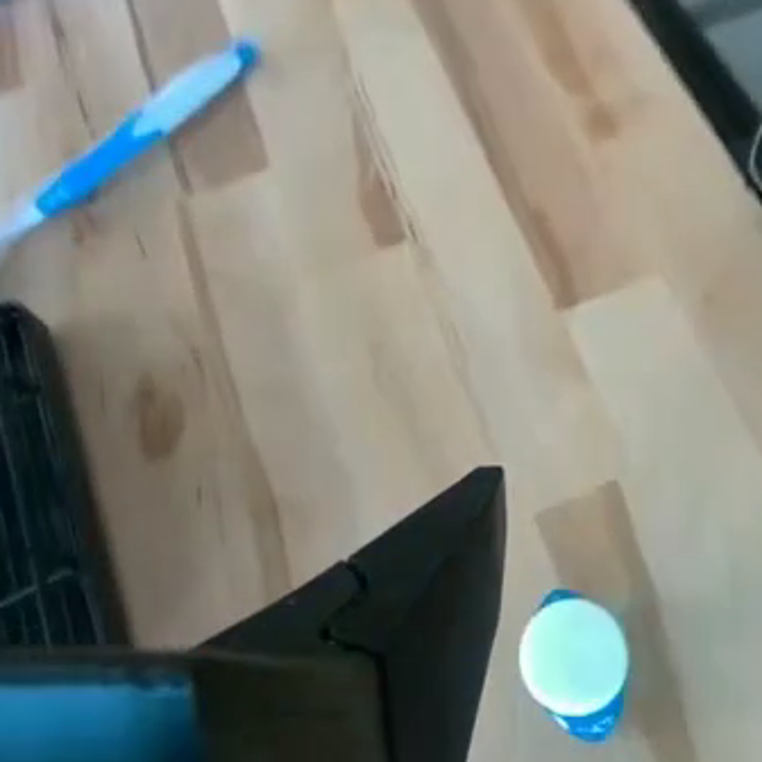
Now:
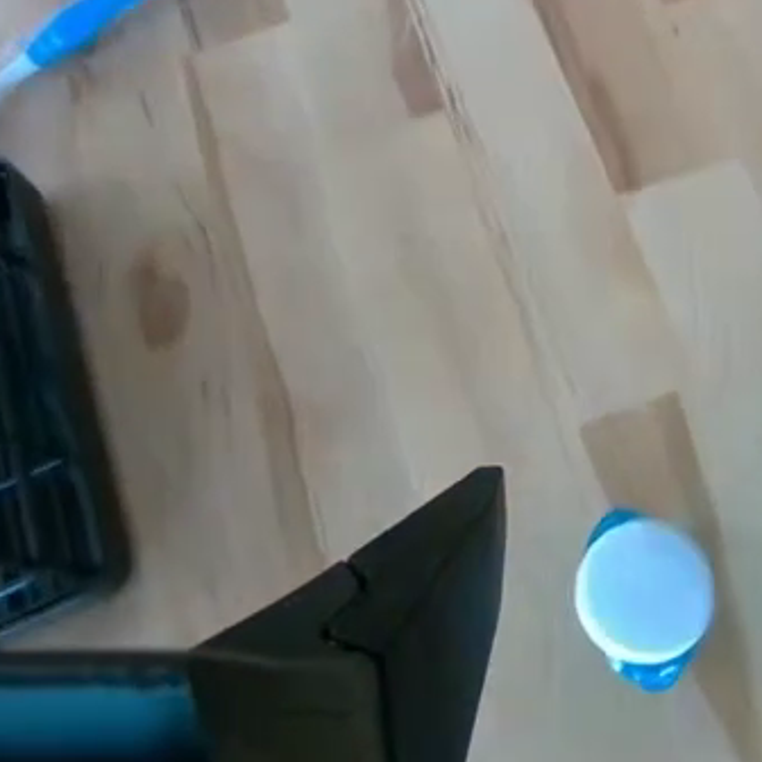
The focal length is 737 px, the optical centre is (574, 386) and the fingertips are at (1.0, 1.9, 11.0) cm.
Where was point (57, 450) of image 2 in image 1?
[68, 559]
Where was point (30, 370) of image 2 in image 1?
[42, 488]
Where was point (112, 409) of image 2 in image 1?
[115, 518]
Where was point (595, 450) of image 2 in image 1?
[547, 532]
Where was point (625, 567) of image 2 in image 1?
[566, 632]
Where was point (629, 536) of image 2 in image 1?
[567, 609]
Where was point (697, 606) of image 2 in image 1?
[619, 668]
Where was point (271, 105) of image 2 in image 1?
[253, 242]
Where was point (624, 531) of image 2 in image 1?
[563, 606]
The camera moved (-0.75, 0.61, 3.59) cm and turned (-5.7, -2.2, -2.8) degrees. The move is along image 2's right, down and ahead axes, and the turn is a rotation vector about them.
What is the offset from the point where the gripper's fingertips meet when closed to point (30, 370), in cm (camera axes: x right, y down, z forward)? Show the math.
In image 1: (42, 488)
Lens distortion: small
With the camera's turn undone = (42, 488) rotated by (5.7, 2.2, 2.8) degrees = (85, 388)
Parallax in x = 85 - 30 = 55 px
Pixels from centre = 85 - 574 = -489 px
Depth = (focal length * move right - pixels from centre * move ahead) / parallax = (737 * (-0.75) - (-489) * 3.59) / 55 = (-552.75 - (-1755.51)) / 55 = 1202.76 / 55 = 21.9 cm
Right of the camera: about -16.4 cm
Down from the camera: about -0.5 cm
Offset = (right, down, depth) - fingertips = (-16.4, -0.5, 21.9) - (1.0, 1.9, 11.0) = (-17.4, -2.4, 10.9) cm
Between the fingers? no
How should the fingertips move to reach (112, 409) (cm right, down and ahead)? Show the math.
In image 1: (115, 518)
Lens distortion: small
With the camera's turn undone = (115, 518) rotated by (5.7, 2.2, 2.8) degrees = (154, 420)
Parallax in x = 154 - 112 = 42 px
Pixels from centre = 154 - 574 = -420 px
Depth = (focal length * move right - pixels from centre * move ahead) / parallax = (737 * (-0.75) - (-420) * 3.59) / 42 = (-552.75 - (-1507.8)) / 42 = 955.05 / 42 = 22.7 cm
Right of the camera: about -14.4 cm
Down from the camera: about 0.7 cm
Offset = (right, down, depth) - fingertips = (-14.4, 0.7, 22.7) - (1.0, 1.9, 11.0) = (-15.4, -1.2, 11.7) cm
Between the fingers? no
